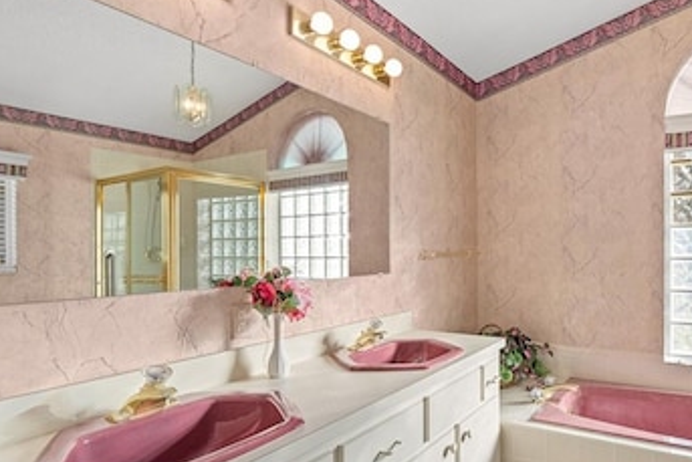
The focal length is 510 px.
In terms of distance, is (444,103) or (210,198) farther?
(444,103)

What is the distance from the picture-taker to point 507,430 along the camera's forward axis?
232 centimetres

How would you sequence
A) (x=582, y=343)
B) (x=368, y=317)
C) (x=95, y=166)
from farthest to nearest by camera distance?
(x=582, y=343)
(x=368, y=317)
(x=95, y=166)

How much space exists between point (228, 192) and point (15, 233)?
1.97 feet

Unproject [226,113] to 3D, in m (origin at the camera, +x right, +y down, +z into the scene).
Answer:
(-0.37, -0.39, 1.87)

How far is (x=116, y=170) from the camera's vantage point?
162 cm

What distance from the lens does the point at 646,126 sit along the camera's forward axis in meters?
2.65

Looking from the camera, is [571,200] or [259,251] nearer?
[259,251]

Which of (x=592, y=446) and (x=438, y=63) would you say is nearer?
(x=592, y=446)

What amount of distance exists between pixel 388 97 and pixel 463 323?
1.50 m

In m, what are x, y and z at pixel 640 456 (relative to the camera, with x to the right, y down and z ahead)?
(1.27, 0.98, 1.92)

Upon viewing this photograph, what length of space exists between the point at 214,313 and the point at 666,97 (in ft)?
8.48

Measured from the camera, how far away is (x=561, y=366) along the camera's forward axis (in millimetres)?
2937

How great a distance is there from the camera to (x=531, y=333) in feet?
10.2

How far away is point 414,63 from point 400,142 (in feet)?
1.60

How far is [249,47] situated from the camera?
1949 millimetres

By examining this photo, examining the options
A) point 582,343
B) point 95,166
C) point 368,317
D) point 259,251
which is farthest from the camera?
point 582,343

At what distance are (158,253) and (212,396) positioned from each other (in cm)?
45

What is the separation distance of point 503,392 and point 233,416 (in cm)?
178

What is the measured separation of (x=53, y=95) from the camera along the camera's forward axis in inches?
59.8

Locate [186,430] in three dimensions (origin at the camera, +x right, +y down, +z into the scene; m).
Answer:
(-0.41, 0.56, 1.52)

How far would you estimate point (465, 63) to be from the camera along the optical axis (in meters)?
3.12

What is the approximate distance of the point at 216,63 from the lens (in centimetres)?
185
